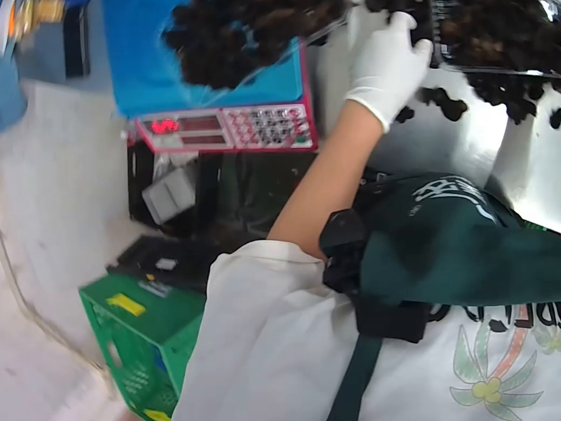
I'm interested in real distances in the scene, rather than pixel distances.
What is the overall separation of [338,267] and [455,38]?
1.046 feet

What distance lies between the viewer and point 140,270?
0.938 m

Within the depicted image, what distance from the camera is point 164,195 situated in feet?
4.771

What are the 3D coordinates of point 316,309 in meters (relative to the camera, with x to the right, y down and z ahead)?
(0.025, 0.068, 0.222)

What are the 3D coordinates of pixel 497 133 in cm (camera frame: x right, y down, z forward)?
(32.6, -10.4, 40.6)

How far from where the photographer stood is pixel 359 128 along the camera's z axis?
0.301m

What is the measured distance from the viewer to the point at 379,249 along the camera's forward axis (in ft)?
0.701

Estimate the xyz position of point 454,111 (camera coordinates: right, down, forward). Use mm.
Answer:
(252, -135, 415)

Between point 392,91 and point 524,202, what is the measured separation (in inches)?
14.20

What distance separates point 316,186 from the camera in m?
0.324

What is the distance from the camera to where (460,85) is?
0.400 m

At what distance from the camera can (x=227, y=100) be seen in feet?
1.363

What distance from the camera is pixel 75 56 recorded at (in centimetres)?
53.6

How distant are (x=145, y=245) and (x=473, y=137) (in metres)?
0.966

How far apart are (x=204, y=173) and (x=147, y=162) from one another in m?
0.443

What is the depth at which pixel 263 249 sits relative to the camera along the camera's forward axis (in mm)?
327
